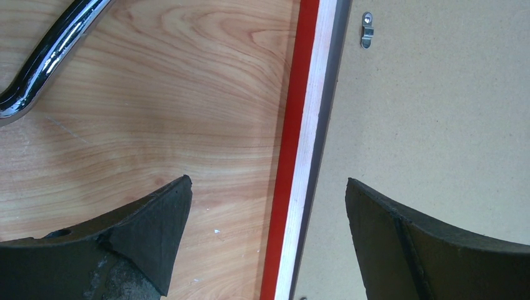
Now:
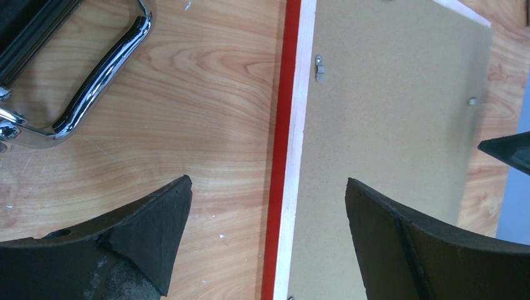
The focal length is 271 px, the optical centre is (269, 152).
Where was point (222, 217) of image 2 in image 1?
[217, 210]
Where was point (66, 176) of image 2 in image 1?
[24, 164]
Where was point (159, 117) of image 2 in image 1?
[142, 93]
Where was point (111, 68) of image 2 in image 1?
[77, 26]
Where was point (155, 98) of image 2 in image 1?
[138, 68]
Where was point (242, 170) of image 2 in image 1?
[242, 157]
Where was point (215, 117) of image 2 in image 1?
[212, 95]
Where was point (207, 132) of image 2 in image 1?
[202, 112]
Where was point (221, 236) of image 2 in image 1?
[216, 231]
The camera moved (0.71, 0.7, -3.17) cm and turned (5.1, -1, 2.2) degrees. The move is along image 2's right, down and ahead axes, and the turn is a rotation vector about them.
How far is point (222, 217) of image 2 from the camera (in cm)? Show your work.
In image 1: (217, 210)
Lens distortion: small
With the camera's turn undone = (217, 210) rotated by (-5.1, 1, -2.2) degrees = (223, 237)
Disparity in y = 237 - 217 = 20 px
Pixels from centre = 237 - 152 = 85 px
Depth = (focal length * move down - pixels from centre * move ahead) / disparity = (271 * 0.7 - 85 * (-3.17)) / 20 = (189.7 - (-269.45)) / 20 = 459.15 / 20 = 23.0 cm
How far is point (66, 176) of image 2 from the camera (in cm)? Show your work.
In image 1: (24, 164)
Lens distortion: small
With the camera's turn undone = (24, 164) rotated by (-5.1, 1, -2.2) degrees = (31, 197)
Disparity in x = 31 - 66 = -35 px
Pixels from centre = 31 - 269 = -238 px
Depth = (focal length * move right - pixels from centre * move ahead) / disparity = (271 * 0.71 - (-238) * (-3.17)) / (-35) = (192.41 - 754.46) / (-35) = -562.05 / (-35) = 16.1 cm
